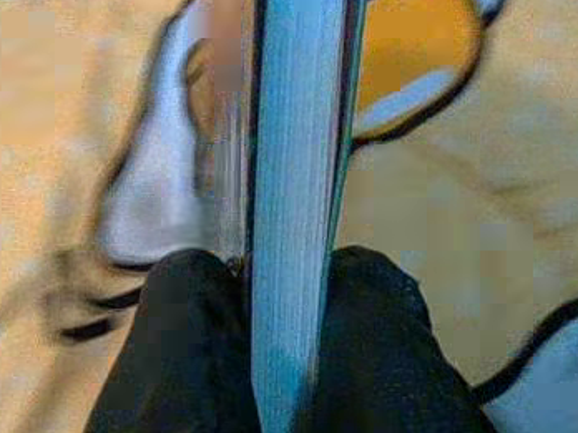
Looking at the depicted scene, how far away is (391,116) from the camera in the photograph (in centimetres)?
28.2

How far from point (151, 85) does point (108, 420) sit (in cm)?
25.1

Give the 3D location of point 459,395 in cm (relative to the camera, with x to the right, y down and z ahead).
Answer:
(1.6, 1.7, 6.6)

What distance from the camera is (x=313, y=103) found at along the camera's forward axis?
6.9 centimetres

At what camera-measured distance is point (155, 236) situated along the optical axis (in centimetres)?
25.5

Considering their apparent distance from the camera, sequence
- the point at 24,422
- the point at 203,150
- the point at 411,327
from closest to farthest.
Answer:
the point at 411,327 < the point at 24,422 < the point at 203,150

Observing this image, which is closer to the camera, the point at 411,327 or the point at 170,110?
the point at 411,327

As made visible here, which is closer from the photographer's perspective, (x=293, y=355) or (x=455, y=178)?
(x=293, y=355)

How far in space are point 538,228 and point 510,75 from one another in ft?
0.243

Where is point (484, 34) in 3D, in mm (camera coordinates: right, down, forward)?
(85, -80, 307)

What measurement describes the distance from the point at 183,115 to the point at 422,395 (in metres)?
0.237

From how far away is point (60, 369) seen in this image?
0.233 m

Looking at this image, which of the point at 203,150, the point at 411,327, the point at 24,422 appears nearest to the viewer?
the point at 411,327

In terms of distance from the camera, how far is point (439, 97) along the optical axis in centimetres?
28.6

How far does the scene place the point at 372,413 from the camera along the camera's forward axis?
63 millimetres

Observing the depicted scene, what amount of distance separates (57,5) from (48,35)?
1.12 inches

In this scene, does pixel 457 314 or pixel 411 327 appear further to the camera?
pixel 457 314

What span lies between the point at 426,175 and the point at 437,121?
0.088 feet

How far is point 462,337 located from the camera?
23.7 centimetres

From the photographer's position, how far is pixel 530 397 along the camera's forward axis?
0.773 feet

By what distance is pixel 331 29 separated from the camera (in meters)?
0.069

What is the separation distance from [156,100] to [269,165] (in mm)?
234

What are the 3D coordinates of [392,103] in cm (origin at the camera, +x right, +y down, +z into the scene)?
(4.2, -4.6, 28.6)
